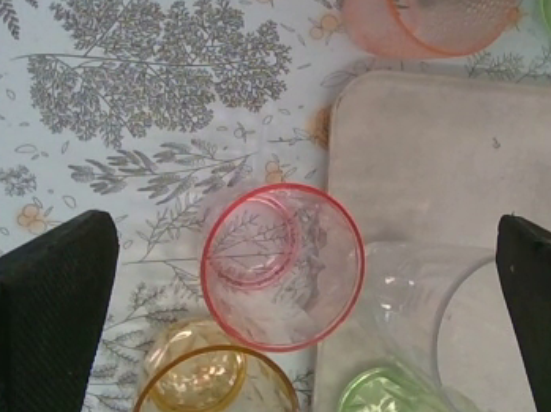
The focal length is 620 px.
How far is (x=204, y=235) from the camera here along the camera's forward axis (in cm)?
38.8

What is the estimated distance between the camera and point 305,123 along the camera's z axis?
1.301 feet

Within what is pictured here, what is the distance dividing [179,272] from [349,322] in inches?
4.60

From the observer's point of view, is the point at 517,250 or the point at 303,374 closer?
the point at 517,250

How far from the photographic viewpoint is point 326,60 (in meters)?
0.395

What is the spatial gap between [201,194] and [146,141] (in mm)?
47

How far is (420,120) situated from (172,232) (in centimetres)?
18.0

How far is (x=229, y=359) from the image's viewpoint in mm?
393

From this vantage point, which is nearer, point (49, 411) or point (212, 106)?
point (49, 411)

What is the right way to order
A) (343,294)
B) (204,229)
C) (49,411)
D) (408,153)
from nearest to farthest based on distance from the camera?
(49,411) → (343,294) → (204,229) → (408,153)

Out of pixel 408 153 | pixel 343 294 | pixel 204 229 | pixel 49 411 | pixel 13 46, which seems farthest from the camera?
pixel 408 153

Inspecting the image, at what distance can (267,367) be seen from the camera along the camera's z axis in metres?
0.316

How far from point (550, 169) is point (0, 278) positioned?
0.421 meters

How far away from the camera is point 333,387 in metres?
0.416

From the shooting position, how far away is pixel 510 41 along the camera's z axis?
1.404 feet

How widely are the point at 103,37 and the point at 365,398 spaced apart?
27.2 centimetres

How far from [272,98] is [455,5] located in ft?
0.417

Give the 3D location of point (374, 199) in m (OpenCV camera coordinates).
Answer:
(0.066, -0.005, 0.411)

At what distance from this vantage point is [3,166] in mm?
355

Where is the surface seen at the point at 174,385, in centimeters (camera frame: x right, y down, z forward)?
(-6.1, 10.8, 38.8)

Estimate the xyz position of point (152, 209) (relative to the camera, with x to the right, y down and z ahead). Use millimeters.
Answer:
(-74, 1, 379)

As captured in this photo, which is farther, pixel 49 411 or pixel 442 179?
pixel 442 179

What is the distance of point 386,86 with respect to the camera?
0.405m
